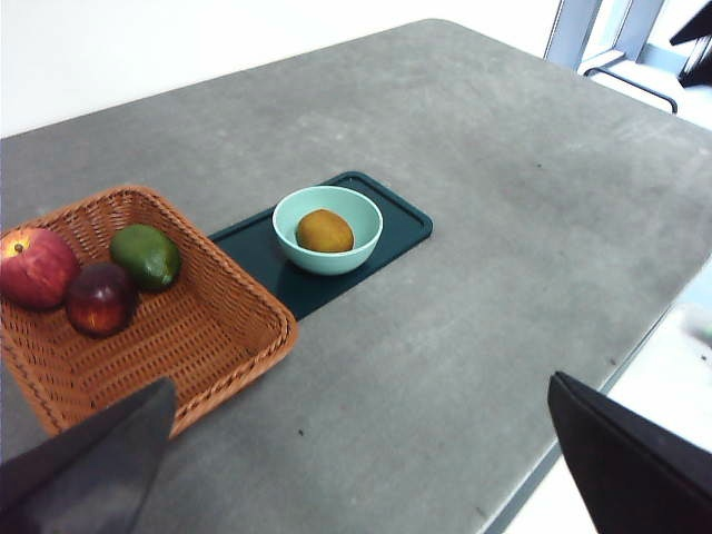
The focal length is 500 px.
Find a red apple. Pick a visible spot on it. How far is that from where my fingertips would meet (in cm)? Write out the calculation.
Where the fingertips would meet: at (368, 388), depth ≈ 12.3 cm
Red apple: at (36, 268), depth ≈ 45.1 cm
Ahead = object depth − fingertip depth = 45.1 − 12.3 = 32.8 cm
Right of the fingertips ≈ -29.3 cm
Down from the fingertips ≈ -2.9 cm
Distance = √(ahead² + right² + down²) = √(32.8² + (-29.3)² + (-2.9)²) = 44.1 cm
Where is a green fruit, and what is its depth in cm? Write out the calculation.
Location: (146, 254)
Opposite edges: (122, 228), (171, 281)
Size in the image = √((171 − 122)² + (281 − 228)²) = 72 px
Actual size ≈ 7.5 cm
Depth = focal length × actual size / size in the image = 500 × 7.5 / 72 = 52.1 cm
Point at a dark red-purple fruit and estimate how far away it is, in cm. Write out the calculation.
Location: (101, 298)
Opposite edges: (82, 333), (120, 268)
Size in the image = √((120 − 82)² + (333 − 268)²) = 75 px
Actual size ≈ 6.6 cm
Depth = focal length × actual size / size in the image = 500 × 6.6 / 75 = 44.0 cm
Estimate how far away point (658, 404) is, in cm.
48.4
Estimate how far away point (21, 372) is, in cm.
38.7
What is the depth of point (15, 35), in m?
0.652
